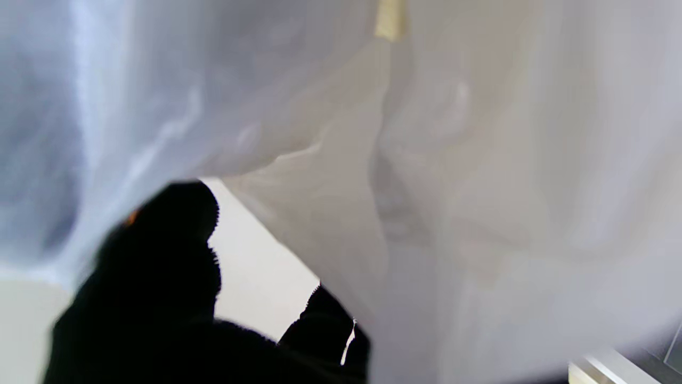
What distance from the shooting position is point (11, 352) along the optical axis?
0.261m
